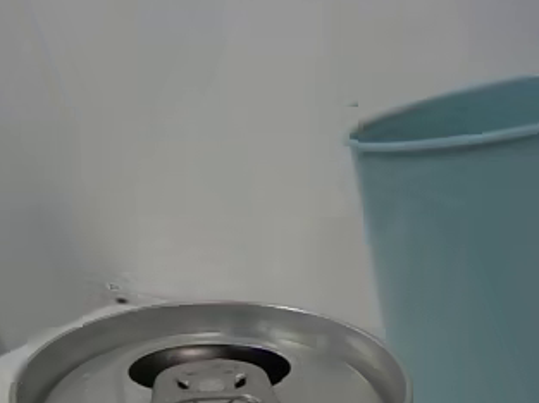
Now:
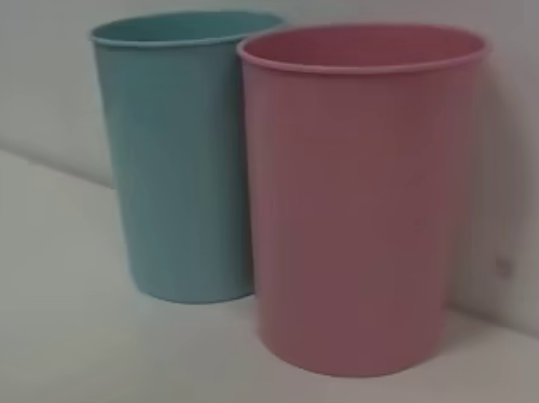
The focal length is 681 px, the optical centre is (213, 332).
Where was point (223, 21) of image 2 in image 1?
[526, 94]
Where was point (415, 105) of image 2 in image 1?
out of view
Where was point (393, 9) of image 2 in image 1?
out of view
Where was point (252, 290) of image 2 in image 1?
out of view
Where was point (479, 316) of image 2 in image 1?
out of view
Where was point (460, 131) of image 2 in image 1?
out of view
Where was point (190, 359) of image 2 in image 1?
out of view
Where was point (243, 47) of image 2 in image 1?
out of view
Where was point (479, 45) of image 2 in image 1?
out of view
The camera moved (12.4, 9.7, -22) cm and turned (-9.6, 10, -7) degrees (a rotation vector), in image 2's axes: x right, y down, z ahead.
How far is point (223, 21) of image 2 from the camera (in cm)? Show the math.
Same point in image 1: (526, 94)
Lens distortion: small
Without the rotation = (526, 94) rotated by (9.6, -10, 7) degrees = (440, 13)
Parallax in x = 440 - 223 = 217 px
Pixels from centre = 440 - 213 = 227 px
Depth = (focal length * move right - pixels from centre * move ahead) / parallax = (681 * 12.4 - 227 * (-22)) / 217 = (8444.4 - (-4994)) / 217 = 13438.4 / 217 = 61.9 cm
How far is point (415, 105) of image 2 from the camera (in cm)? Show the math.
Same point in image 1: out of view, so can't triangulate
Depth: about 39.2 cm
